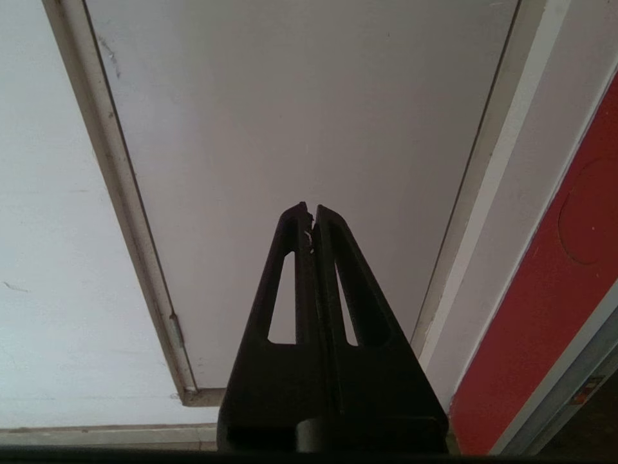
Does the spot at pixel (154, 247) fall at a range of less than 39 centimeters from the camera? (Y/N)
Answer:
N
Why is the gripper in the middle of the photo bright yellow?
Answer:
The gripper isn't yellow; it is black.
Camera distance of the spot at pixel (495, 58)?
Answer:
54.0 centimeters
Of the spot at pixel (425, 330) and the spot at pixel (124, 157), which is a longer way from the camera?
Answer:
the spot at pixel (425, 330)
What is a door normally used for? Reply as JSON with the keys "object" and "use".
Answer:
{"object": "door", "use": "closing off or giving access to a room or space"}
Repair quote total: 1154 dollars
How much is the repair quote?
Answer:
The repair quote is 1154 dollars.
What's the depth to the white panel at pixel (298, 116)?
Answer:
56.2 centimeters
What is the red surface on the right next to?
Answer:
The red surface is next to a pale, whitish strip that runs alongside the door frame.
